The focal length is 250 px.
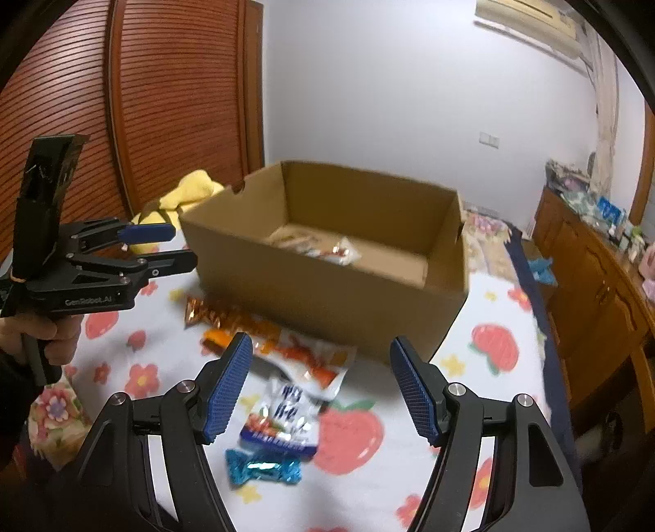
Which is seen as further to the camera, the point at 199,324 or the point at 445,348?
the point at 199,324

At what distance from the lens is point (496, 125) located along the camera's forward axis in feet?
4.308

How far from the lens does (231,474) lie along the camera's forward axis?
5.66 inches

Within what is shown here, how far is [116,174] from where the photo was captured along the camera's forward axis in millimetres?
615

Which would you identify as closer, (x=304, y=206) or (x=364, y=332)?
(x=364, y=332)

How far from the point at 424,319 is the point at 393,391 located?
91 mm

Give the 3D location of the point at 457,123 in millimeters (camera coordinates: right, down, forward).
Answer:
(1027, -1109, 1453)

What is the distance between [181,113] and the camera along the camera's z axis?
75.7 cm

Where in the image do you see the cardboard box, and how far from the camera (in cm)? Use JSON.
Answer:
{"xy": [328, 303], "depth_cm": 22.6}

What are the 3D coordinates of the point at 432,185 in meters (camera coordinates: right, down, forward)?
(0.165, -0.127, 0.333)

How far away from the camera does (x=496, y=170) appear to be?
151.4cm

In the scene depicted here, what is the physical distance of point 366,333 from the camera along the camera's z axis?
23.0 centimetres

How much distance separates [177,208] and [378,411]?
74.8 cm

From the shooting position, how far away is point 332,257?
36.0 cm

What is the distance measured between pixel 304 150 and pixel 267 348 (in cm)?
218.1

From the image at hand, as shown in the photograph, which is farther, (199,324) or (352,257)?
(352,257)

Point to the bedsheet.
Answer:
[483, 393]

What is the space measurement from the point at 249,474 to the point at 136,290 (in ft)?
0.539

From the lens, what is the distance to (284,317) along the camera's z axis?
0.902 ft
